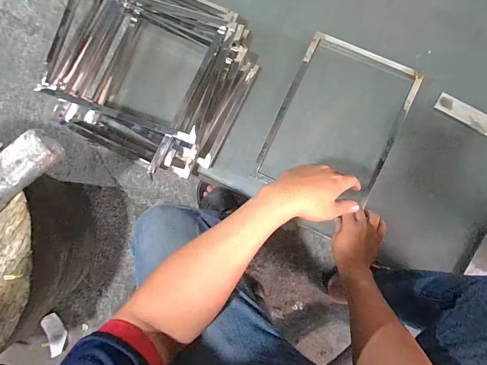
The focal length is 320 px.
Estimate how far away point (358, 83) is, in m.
0.696
